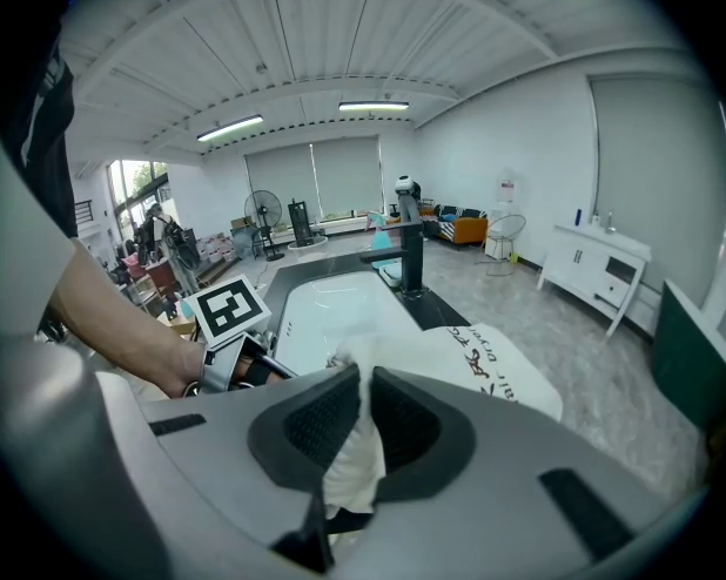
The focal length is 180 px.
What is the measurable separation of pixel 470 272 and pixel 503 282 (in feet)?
1.37

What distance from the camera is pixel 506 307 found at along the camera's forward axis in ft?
4.62

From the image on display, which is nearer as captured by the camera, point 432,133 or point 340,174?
point 432,133

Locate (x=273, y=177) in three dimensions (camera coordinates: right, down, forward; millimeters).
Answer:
(-2260, -2781, 3701)

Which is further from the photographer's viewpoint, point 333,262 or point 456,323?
point 333,262

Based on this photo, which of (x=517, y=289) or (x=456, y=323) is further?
(x=517, y=289)

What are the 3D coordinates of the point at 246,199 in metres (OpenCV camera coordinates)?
(-2.990, -2.292, 3.740)

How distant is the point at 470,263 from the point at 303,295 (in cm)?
242.7

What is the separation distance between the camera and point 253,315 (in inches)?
6.09

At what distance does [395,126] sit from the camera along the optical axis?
344.1cm

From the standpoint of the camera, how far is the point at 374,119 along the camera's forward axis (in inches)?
125.95

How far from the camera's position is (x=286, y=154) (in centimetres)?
349.4

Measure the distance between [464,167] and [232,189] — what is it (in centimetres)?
530.2

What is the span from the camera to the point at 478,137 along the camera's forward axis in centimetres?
202.1

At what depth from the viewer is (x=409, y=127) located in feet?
11.41

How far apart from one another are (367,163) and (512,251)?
3.86m

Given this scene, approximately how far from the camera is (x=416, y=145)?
372.0 cm

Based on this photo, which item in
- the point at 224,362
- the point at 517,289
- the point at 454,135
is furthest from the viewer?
the point at 454,135

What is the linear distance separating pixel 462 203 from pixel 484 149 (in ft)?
3.57

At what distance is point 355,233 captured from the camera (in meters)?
4.58

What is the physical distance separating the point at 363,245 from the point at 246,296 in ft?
11.32

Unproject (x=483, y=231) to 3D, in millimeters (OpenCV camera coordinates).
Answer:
(2050, -979, 2584)

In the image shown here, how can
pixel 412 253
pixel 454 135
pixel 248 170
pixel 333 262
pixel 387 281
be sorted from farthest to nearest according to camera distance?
pixel 248 170 > pixel 454 135 > pixel 333 262 > pixel 387 281 > pixel 412 253
